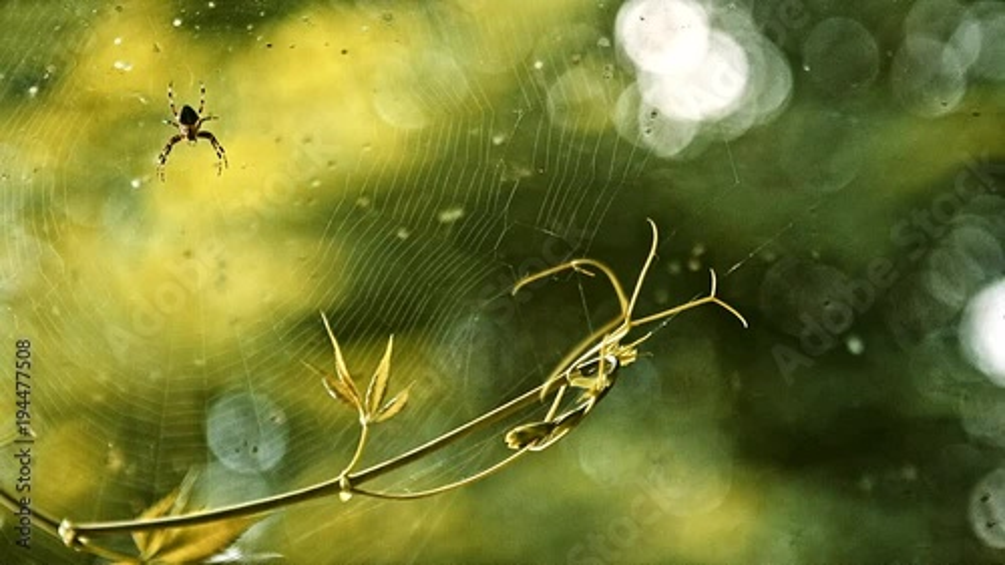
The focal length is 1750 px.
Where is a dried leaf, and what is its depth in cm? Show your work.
Location: (378, 385)
Endpoints: (372, 419), (390, 336)
Span in the image = √((390 - 372)² + (419 - 336)²) = 85 px
Physical span ≈ 2.0 cm
Distance = focal length × physical span / span in the image = 1750 × 2.0 / 85 = 41.2 cm
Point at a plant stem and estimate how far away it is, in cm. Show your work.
Location: (308, 491)
Endpoints: (67, 543), (537, 399)
Span in the image = √((537 - 67)² + (543 - 399)²) = 492 px
Physical span ≈ 10.3 cm
Distance = focal length × physical span / span in the image = 1750 × 10.3 / 492 = 36.6 cm
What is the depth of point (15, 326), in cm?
62.3
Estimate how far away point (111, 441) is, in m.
0.636
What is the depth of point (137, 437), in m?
0.630
